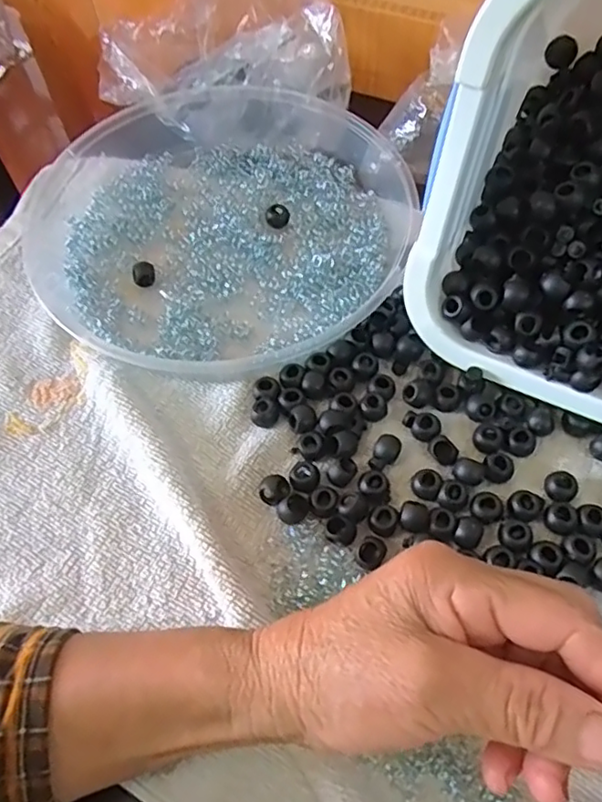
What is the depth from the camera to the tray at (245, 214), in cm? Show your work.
Opposite edges: (22, 232), (418, 232)
Real span across the line of sight ≈ 25.5 cm
Span in the image = 418 − 22 = 396 px
Focal length ≈ 610 px
Distance = focal length × real span / span in the image = 610 × 25.5 / 396 = 39.3 cm
